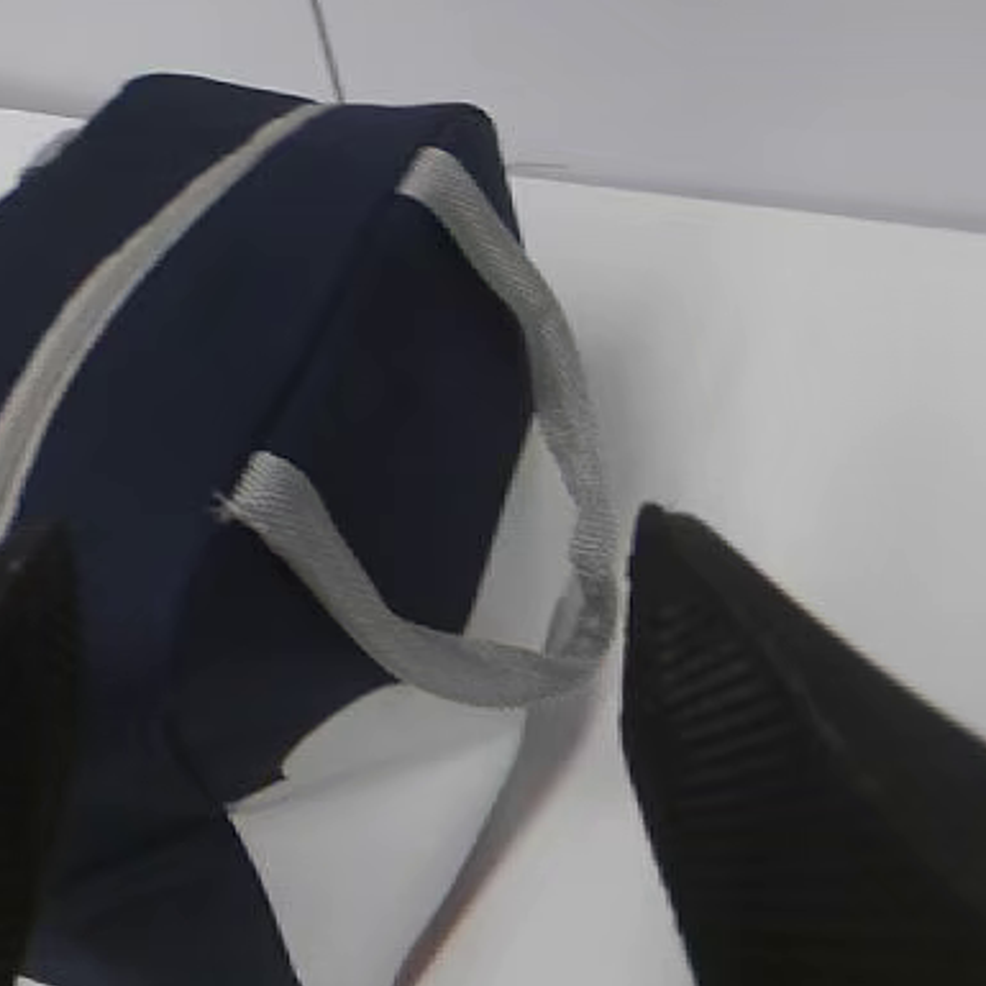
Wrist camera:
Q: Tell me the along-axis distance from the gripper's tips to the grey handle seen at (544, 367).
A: Around 22.6 cm to go.
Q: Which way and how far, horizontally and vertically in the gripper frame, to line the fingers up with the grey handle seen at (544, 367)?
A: You'd move 6.1 cm right and 8.2 cm down.
